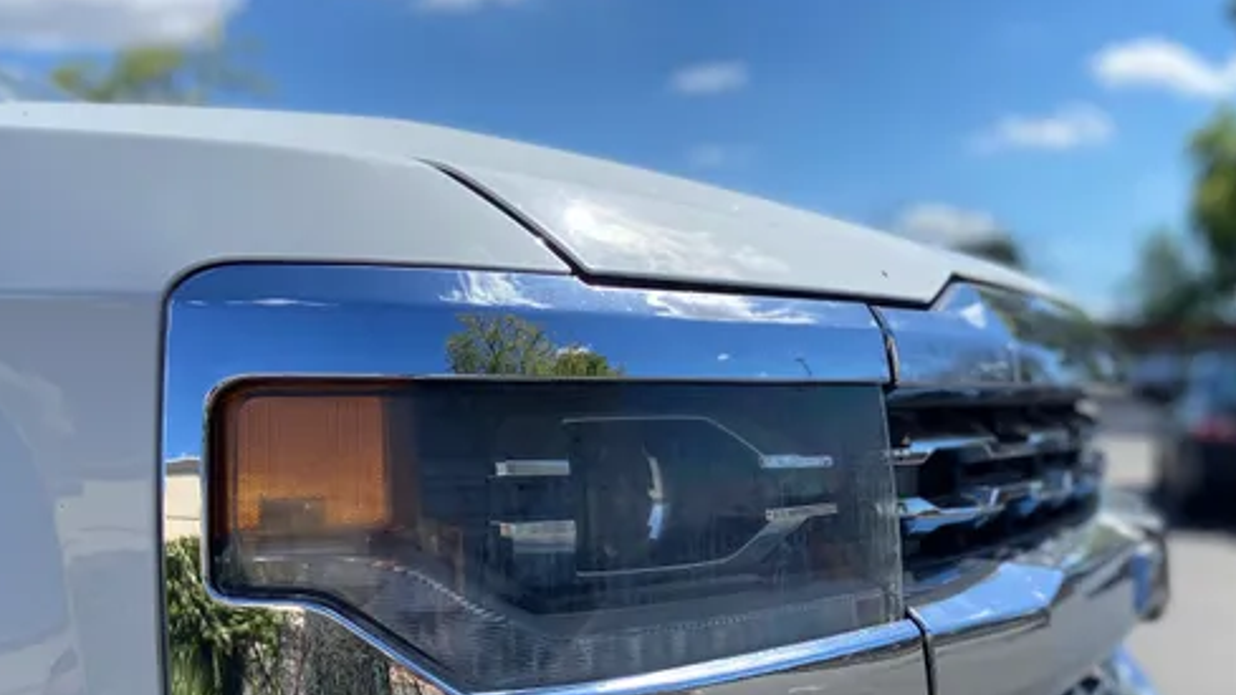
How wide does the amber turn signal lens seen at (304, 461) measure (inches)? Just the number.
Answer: 3.6
